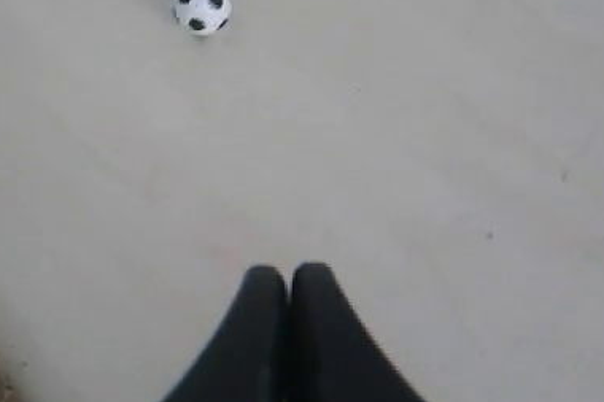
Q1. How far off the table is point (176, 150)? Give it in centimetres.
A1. 0.0

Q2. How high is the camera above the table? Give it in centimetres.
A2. 37.8

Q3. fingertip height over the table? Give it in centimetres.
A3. 26.1

